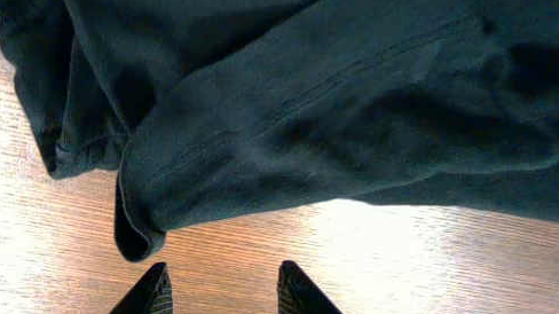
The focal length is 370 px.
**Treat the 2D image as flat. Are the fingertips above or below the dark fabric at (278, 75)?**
below

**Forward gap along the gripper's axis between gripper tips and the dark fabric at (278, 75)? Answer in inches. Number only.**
1.5

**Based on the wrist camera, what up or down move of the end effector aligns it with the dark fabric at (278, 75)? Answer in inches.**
up 1.7

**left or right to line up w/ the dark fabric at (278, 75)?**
right

